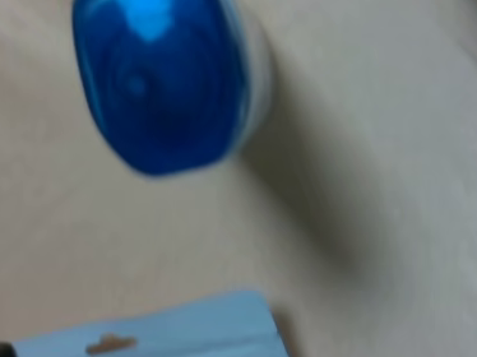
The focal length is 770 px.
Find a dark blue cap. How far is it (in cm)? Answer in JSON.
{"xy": [157, 29], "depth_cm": 15.5}
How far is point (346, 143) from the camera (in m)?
0.33
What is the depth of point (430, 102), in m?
0.32
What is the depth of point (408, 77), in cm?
32.1
